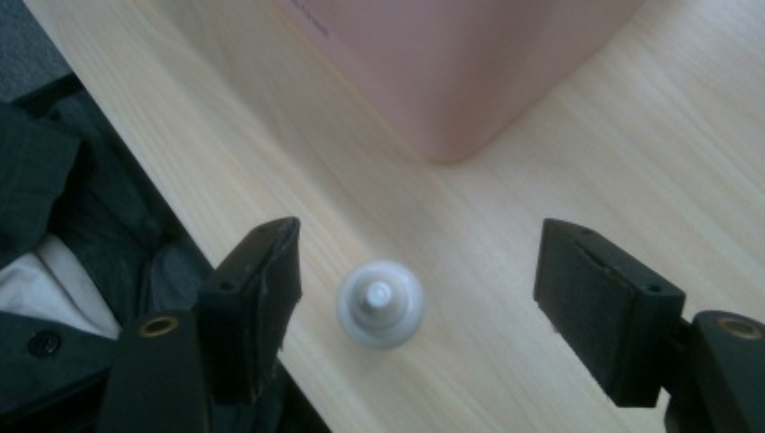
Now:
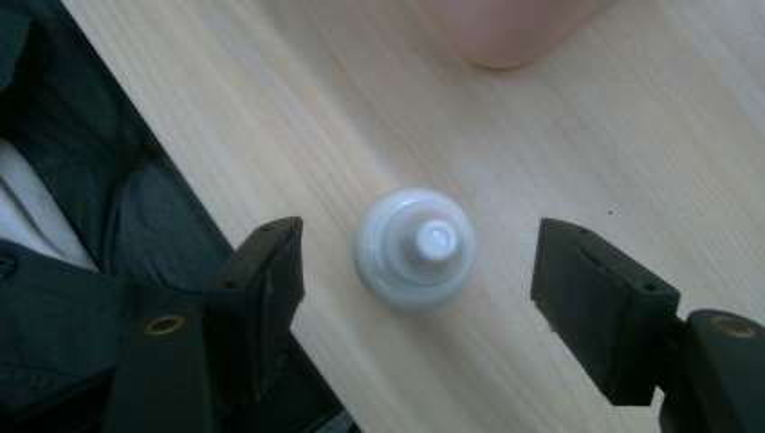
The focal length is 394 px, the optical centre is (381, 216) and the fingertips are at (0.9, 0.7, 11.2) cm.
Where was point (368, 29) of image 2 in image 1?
[347, 139]
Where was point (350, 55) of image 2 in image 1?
[334, 158]
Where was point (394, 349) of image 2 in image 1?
[379, 391]
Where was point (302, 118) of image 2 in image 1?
[299, 208]
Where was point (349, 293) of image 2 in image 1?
[340, 346]
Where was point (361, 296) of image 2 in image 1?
[350, 348]
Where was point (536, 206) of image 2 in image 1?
[487, 266]
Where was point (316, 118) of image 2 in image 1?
[310, 208]
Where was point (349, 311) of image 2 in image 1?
[340, 360]
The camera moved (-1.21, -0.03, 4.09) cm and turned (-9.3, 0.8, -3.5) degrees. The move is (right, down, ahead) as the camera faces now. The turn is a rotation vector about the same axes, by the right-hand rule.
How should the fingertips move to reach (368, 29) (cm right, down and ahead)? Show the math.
In image 1: (347, 139)
Lens distortion: small
Without the rotation = (347, 139) rotated by (9.3, -0.8, 3.5) degrees = (347, 67)
Shift in y = 67 - 29 = 38 px
Pixels from centre = 67 - 216 = -149 px
Depth = (focal length * move down - pixels from centre * move ahead) / shift = (394 * (-0.03) - (-149) * 4.09) / 38 = (-11.82 - (-609.41)) / 38 = 597.59 / 38 = 15.7 cm
Right of the camera = (x - centre x) * depth / focal length = (368 - 381) * 15.7 / 394 = -0.5 cm
Down from the camera = (y - centre y) * depth / focal length = (29 - 216) * 15.7 / 394 = -7.5 cm
From the fingertips = (right, down, depth) - fingertips = (-0.5, -7.5, 15.7) - (0.9, 0.7, 11.2) = (-1.4, -8.2, 4.5) cm
Would the fingertips close on that exact spot? no
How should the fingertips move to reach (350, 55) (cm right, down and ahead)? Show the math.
In image 1: (334, 158)
Lens distortion: small
Without the rotation = (334, 158) rotated by (9.3, -0.8, 3.5) degrees = (332, 87)
Shift in y = 87 - 55 = 32 px
Pixels from centre = 87 - 216 = -129 px
Depth = (focal length * move down - pixels from centre * move ahead) / shift = (394 * (-0.03) - (-129) * 4.09) / 32 = (-11.82 - (-527.61)) / 32 = 515.79 / 32 = 16.1 cm
Right of the camera = (x - centre x) * depth / focal length = (350 - 381) * 16.1 / 394 = -1.3 cm
Down from the camera = (y - centre y) * depth / focal length = (55 - 216) * 16.1 / 394 = -6.6 cm
From the fingertips = (right, down, depth) - fingertips = (-1.3, -6.6, 16.1) - (0.9, 0.7, 11.2) = (-2.2, -7.3, 4.9) cm
Would the fingertips close on that exact spot? no
